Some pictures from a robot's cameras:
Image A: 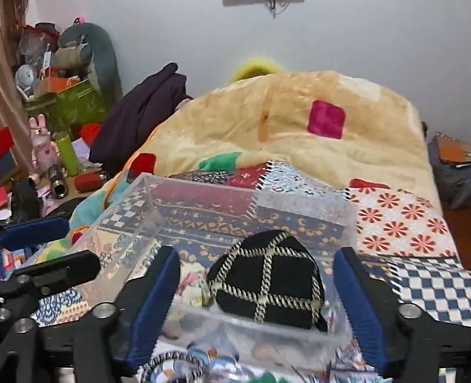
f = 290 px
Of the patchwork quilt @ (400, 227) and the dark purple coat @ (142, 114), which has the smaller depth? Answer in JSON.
{"answer": "patchwork quilt"}

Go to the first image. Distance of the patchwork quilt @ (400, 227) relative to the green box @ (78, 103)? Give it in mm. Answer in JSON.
{"answer_mm": 1680}

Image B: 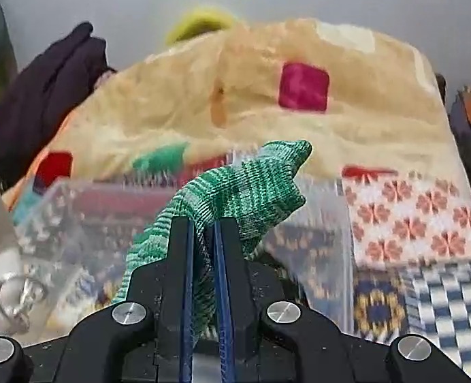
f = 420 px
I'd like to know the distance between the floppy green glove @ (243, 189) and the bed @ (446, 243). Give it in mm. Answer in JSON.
{"answer_mm": 394}

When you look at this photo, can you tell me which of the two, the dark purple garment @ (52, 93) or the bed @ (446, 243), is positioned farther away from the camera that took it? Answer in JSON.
{"answer": "dark purple garment"}

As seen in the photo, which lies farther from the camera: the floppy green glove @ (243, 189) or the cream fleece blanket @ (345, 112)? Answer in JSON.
{"answer": "cream fleece blanket"}

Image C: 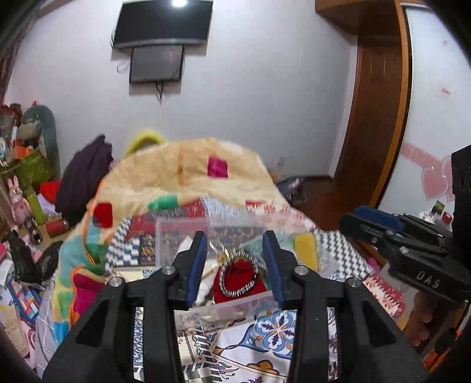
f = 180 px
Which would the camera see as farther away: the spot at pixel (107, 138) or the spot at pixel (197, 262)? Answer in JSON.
{"answer": "spot at pixel (107, 138)"}

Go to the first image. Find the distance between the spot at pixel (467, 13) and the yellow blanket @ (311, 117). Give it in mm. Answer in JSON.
{"answer_mm": 1181}

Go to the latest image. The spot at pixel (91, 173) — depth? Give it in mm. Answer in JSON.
{"answer_mm": 556}

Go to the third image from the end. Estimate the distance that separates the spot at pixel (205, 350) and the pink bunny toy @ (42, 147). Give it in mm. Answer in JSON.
{"answer_mm": 1105}

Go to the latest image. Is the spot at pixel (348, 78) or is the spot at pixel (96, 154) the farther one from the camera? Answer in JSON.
{"answer": "spot at pixel (348, 78)"}

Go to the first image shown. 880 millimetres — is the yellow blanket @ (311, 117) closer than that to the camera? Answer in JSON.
{"answer": true}

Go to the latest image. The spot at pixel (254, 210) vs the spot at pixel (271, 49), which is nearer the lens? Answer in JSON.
{"answer": "spot at pixel (254, 210)"}

